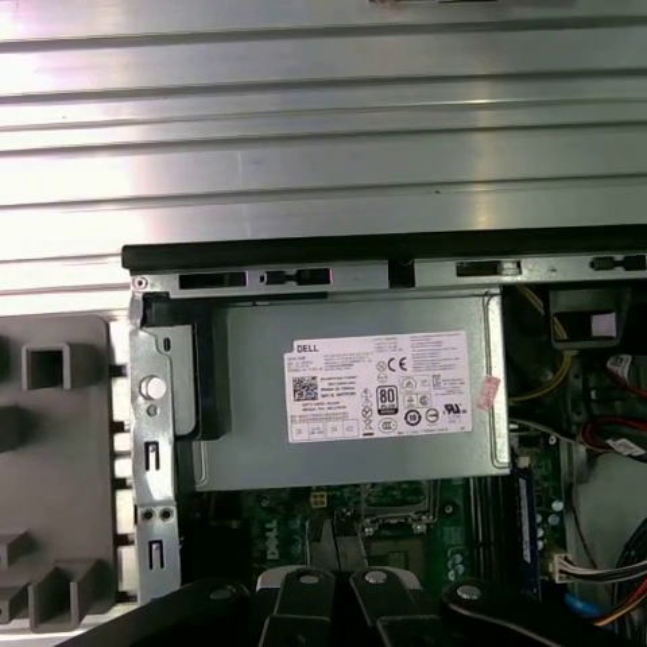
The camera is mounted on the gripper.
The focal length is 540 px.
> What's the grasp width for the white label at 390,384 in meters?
0.042 m
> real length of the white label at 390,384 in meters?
0.077 m
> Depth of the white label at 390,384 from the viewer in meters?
0.224 m
